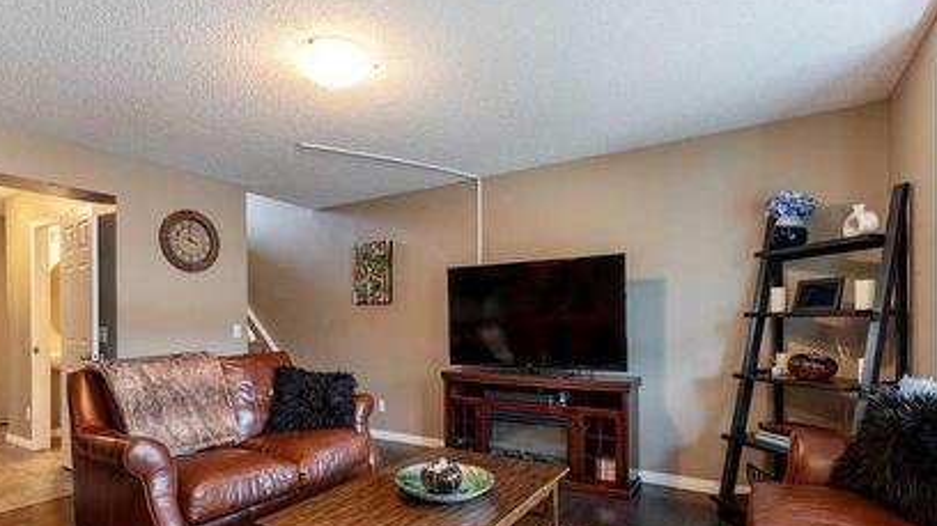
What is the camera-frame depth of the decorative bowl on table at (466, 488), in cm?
193.1
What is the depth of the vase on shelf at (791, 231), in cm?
292.0
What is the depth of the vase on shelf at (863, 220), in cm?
266.0
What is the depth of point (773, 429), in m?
2.778
